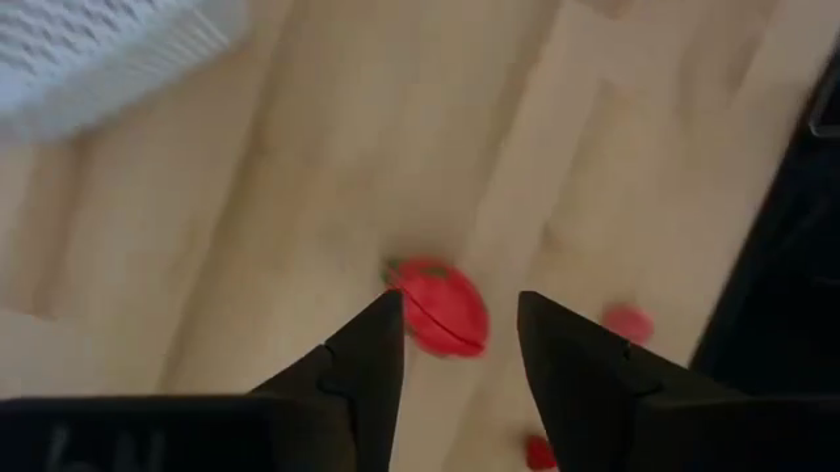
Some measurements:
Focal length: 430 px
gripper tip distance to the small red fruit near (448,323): 114 millimeters
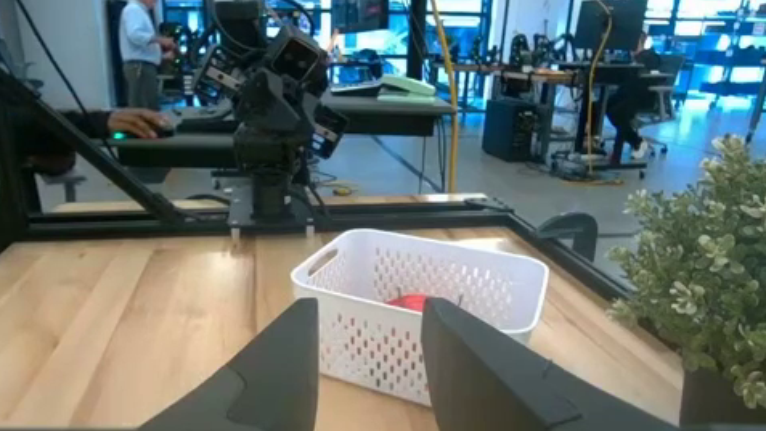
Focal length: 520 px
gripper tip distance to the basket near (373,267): 433 millimeters
